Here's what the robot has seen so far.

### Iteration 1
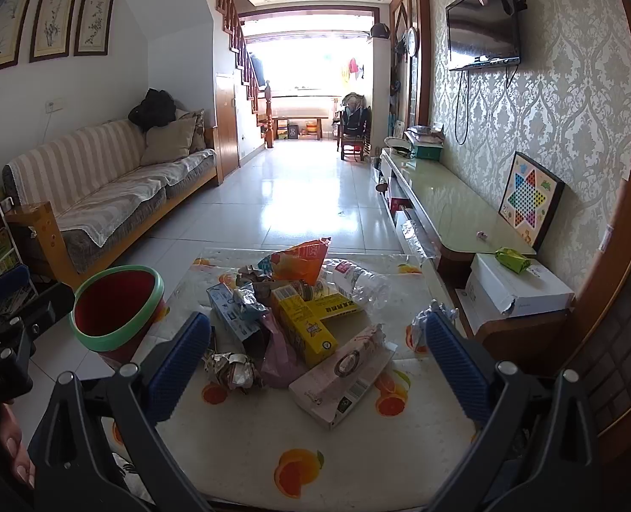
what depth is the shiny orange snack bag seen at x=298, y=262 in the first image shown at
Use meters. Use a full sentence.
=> The image puts the shiny orange snack bag seen at x=298, y=262 in the first image shown at a depth of 0.43 metres.

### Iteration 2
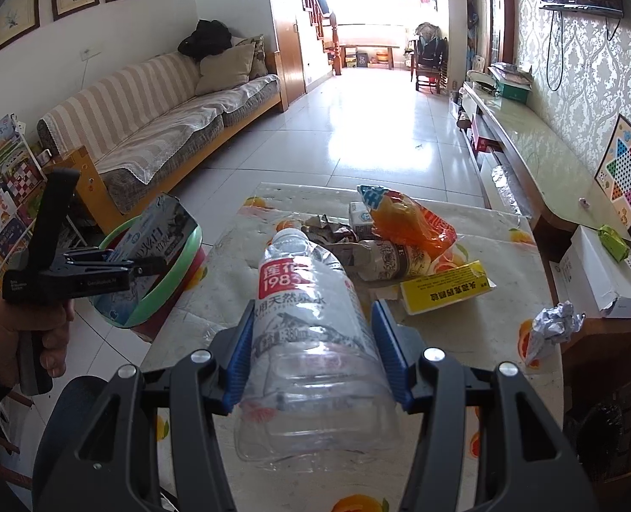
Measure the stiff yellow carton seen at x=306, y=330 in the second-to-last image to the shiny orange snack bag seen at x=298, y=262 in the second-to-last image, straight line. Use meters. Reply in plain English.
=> Straight-line distance, the stiff yellow carton seen at x=306, y=330 in the second-to-last image to the shiny orange snack bag seen at x=298, y=262 in the second-to-last image: 0.12 metres.
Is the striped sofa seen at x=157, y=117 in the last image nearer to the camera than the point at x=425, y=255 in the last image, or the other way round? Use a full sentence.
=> Between the striped sofa seen at x=157, y=117 in the last image and the point at x=425, y=255 in the last image, the nearer to the camera turns out to be the point at x=425, y=255 in the last image.
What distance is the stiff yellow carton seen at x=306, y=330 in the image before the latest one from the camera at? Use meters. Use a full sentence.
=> Looking through the camera, the stiff yellow carton seen at x=306, y=330 in the image before the latest one is about 0.35 metres away.
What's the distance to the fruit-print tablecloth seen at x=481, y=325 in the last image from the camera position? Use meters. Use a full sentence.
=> Measured from the camera, the fruit-print tablecloth seen at x=481, y=325 in the last image is 0.26 metres away.
